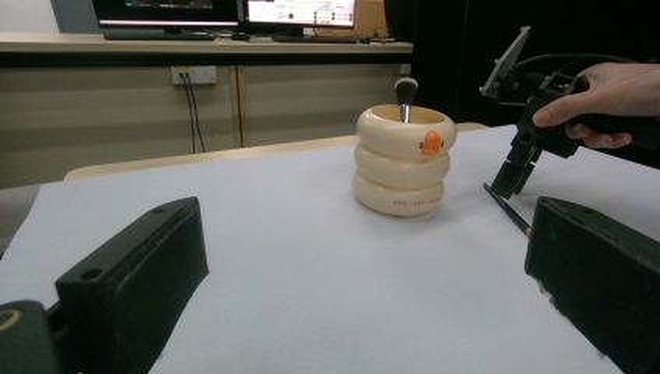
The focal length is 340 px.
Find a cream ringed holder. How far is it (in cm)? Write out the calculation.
Pixel: (400, 159)
Opposite edges: (356, 156), (449, 164)
Size in the image = sqrt((449 - 356)^2 + (164 - 156)^2) = 93 px
Physical size ≈ 9.4 cm
Depth = focal length * physical size / size in the image = 340 * 9.4 / 93 = 34.4 cm
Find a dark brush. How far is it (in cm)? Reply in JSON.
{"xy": [403, 89], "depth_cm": 36.8}
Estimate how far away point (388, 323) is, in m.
0.227
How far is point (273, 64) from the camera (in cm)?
113.8
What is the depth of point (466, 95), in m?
1.543
